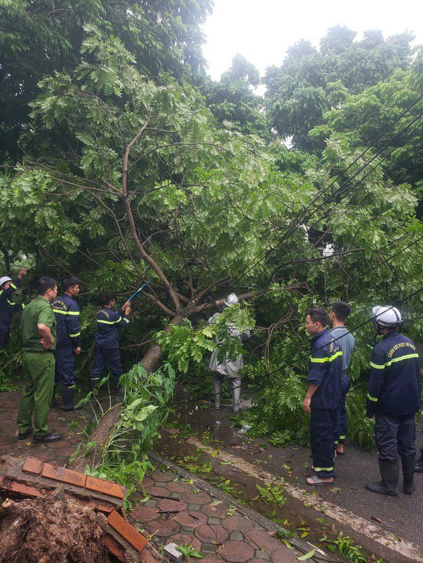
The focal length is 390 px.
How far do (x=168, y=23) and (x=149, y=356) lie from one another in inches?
309

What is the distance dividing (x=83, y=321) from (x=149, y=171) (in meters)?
2.89

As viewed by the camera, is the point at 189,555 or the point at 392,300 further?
the point at 392,300

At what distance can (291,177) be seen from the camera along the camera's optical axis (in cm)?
691

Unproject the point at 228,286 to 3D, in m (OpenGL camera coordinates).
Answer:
(0.29, -0.08, -6.70)

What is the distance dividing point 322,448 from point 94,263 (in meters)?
5.36

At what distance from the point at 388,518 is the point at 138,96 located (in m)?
6.55

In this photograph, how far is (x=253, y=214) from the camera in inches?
214

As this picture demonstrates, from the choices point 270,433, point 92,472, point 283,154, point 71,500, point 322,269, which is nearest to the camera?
point 71,500

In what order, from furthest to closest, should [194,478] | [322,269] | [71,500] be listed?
[322,269] → [194,478] → [71,500]

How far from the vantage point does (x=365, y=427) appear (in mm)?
4793

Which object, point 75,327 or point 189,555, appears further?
point 75,327

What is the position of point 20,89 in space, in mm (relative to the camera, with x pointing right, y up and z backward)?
(-3992, 4013, -8148)

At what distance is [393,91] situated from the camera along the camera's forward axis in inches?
424

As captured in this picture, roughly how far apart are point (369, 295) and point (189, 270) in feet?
10.1

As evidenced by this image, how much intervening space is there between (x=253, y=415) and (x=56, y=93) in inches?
242

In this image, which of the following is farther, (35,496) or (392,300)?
(392,300)

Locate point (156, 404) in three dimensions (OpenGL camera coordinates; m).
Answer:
(-0.61, -1.37, -4.34)

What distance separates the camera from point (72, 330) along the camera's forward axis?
5.70 m

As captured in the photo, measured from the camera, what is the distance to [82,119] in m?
6.88

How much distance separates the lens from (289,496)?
3.71m

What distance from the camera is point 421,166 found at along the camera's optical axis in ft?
32.7

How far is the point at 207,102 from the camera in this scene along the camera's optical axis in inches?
525
